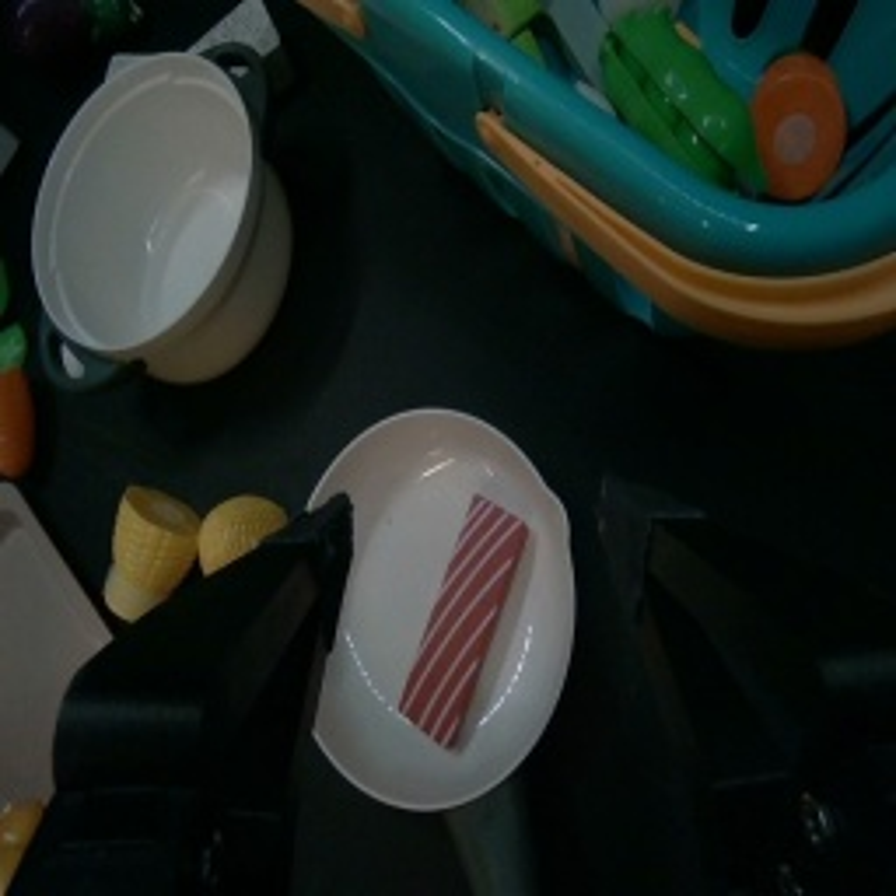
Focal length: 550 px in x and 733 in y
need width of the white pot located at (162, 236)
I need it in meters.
0.123 m
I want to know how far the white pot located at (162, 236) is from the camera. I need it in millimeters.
313 mm
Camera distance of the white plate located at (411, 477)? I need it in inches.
9.8 in
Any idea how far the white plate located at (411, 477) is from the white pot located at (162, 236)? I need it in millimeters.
189 mm
